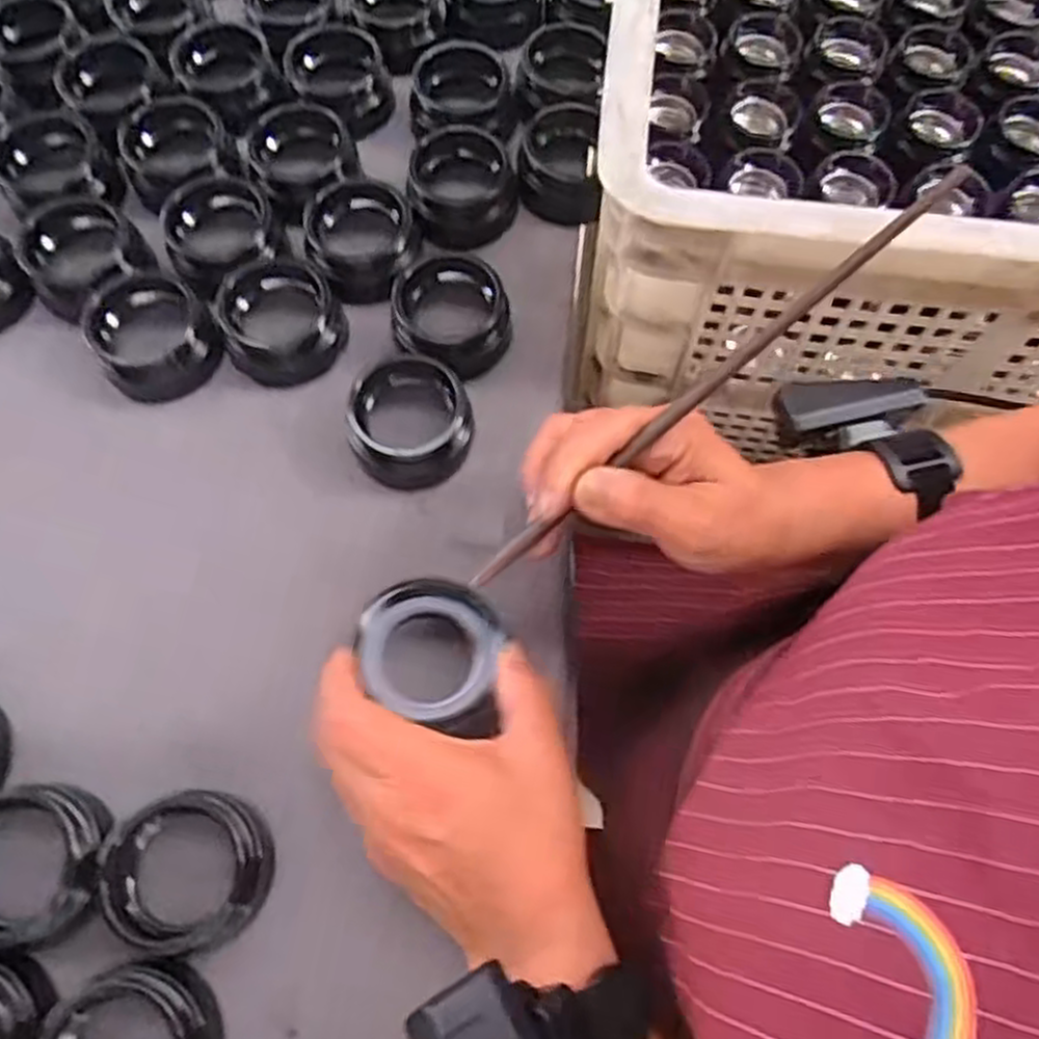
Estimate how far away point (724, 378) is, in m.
0.321
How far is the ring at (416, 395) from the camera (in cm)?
42.9
